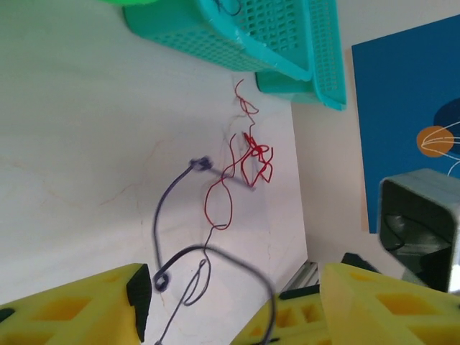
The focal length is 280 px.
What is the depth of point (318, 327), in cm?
12.1
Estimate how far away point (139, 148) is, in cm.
25.4
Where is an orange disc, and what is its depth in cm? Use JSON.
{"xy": [435, 140], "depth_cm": 55.1}
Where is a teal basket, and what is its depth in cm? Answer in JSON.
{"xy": [326, 55], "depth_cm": 60.7}
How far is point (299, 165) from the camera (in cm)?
69.2
